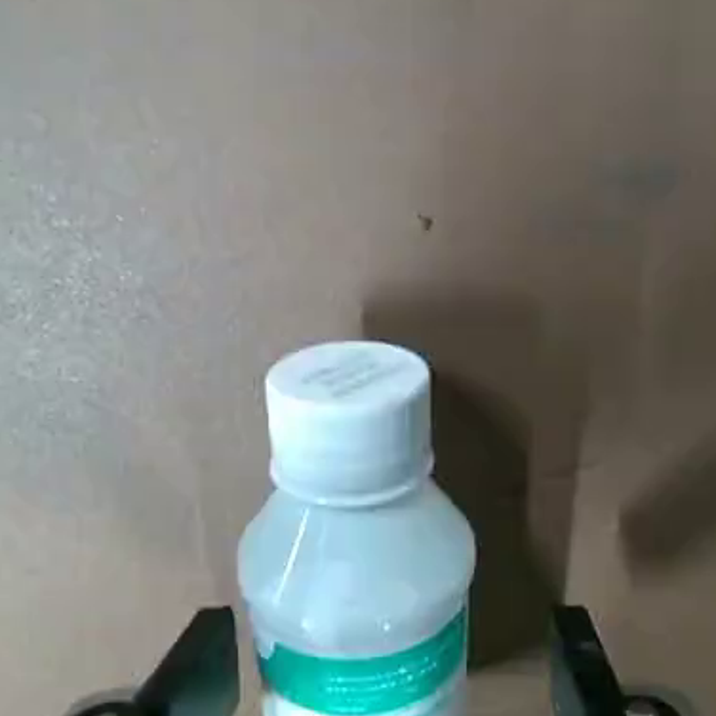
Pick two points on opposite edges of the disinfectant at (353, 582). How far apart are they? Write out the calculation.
Actual size: about 4.3 cm
Edge pixels: (238, 582), (471, 582)
Size in pixels = 471 - 238 = 233 px
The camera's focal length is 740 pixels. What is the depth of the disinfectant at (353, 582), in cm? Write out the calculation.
Distance from the camera = focal length * actual size / size in pixels = 740 * 4.3 / 233 = 13.7 cm
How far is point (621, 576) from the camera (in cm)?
17.2
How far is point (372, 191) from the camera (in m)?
0.139
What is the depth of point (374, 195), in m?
0.139
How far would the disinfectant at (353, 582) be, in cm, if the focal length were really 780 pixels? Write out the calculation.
Distance from the camera = focal length * actual size / size in pixels = 780 * 4.3 / 233 = 14.4 cm
